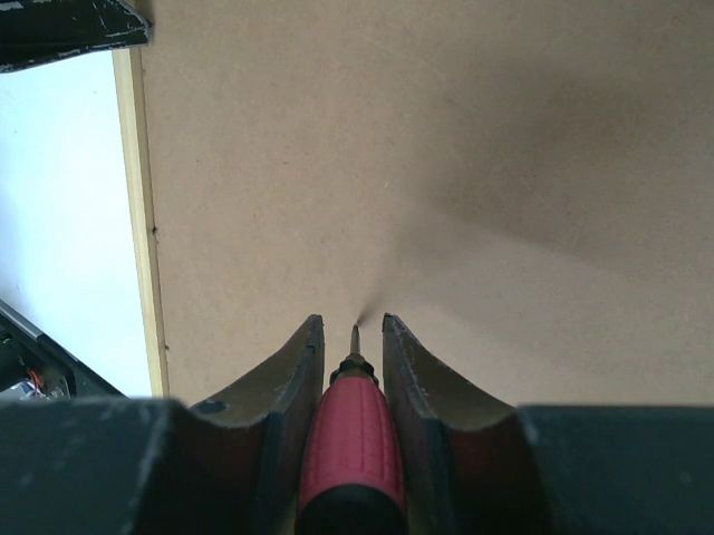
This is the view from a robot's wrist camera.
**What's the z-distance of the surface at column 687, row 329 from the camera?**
16 centimetres

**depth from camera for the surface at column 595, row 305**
18 centimetres

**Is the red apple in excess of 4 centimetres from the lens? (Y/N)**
not in view

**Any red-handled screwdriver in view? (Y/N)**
Y

